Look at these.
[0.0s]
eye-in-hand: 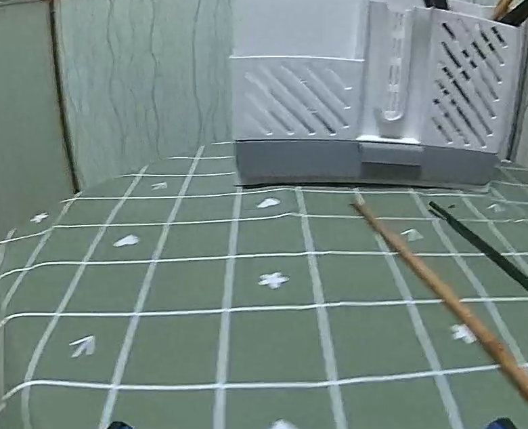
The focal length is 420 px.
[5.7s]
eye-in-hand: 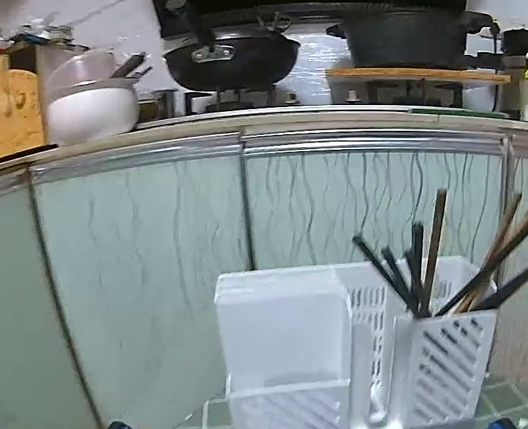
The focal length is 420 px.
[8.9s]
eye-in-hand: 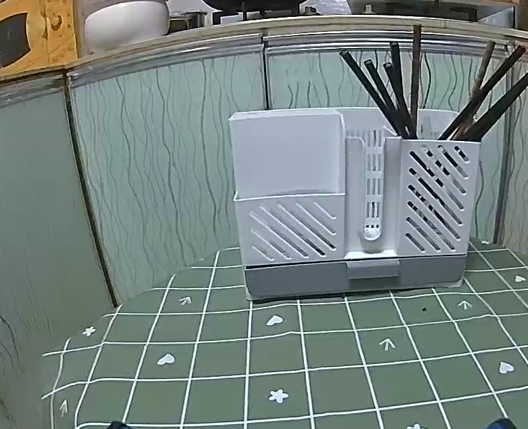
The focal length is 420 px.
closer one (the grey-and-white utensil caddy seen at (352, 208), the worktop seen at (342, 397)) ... the worktop
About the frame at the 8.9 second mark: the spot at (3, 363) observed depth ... 63.4 cm
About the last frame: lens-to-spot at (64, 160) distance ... 86.0 cm
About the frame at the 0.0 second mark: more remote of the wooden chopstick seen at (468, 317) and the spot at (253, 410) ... the wooden chopstick seen at (468, 317)
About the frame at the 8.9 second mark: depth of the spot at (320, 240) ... 40.2 cm
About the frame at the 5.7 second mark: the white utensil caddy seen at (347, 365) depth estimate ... 31.9 cm
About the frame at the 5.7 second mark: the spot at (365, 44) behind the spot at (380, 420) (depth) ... 54.8 cm
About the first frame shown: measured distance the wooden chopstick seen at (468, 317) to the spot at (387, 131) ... 19.4 cm
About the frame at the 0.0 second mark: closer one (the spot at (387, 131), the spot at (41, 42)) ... the spot at (387, 131)
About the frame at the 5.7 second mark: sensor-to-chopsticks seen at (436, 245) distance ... 29.0 cm
